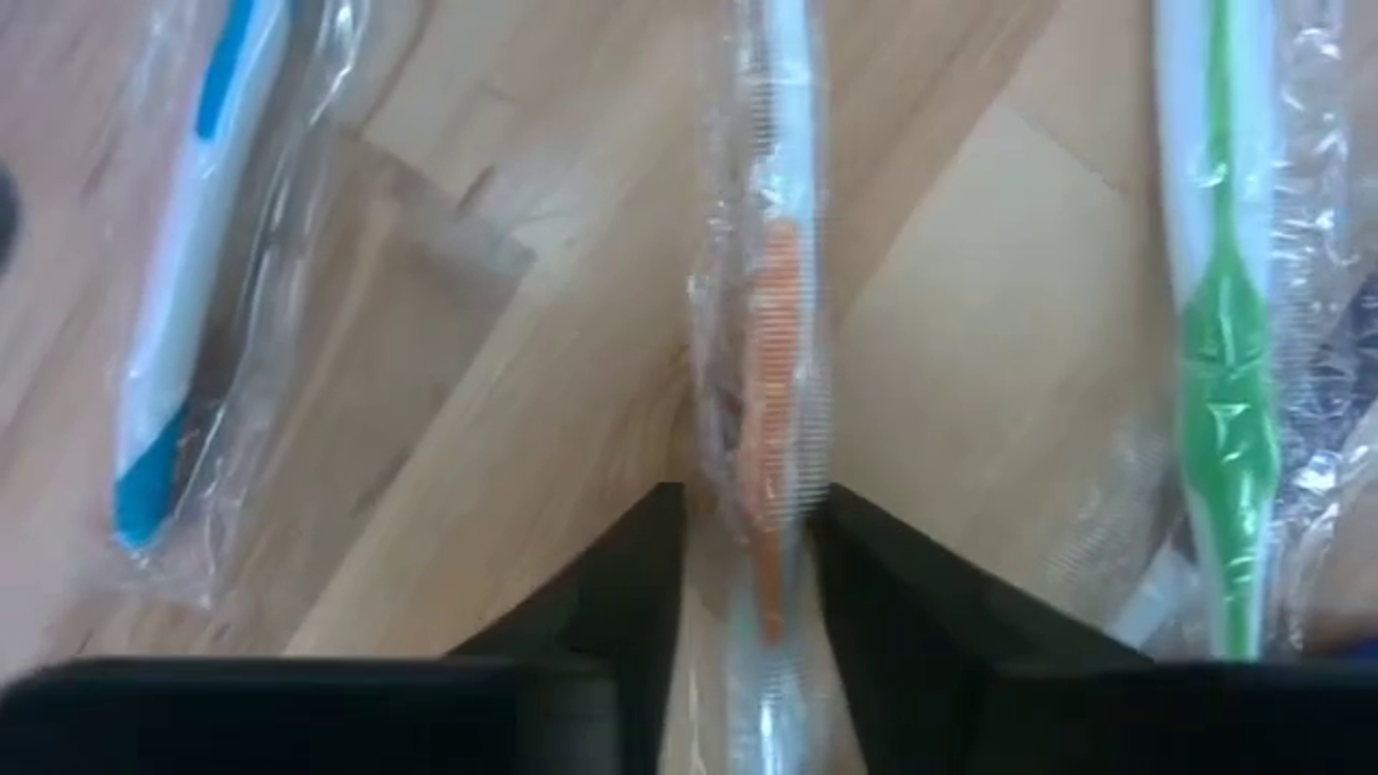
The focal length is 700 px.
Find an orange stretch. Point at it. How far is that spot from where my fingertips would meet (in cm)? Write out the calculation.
Where the fingertips would meet: at (758, 516), depth ≈ 11.0 cm
Orange stretch: at (778, 283), depth ≈ 8.6 cm
Forward = object depth - fingertip depth = 8.6 - 11.0 = -2.4 cm
Right of the fingertips ≈ 0.0 cm
Down from the fingertips ≈ -3.3 cm
Total distance = √(forward² + right² + down²) = √((-2.4)² + 0.0² + (-3.3)²) = 4.1 cm
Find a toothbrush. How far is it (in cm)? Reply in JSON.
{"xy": [250, 50], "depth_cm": 8.6}
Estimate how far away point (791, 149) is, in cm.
8.5
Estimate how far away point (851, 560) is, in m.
0.085
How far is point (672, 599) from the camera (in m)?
0.085
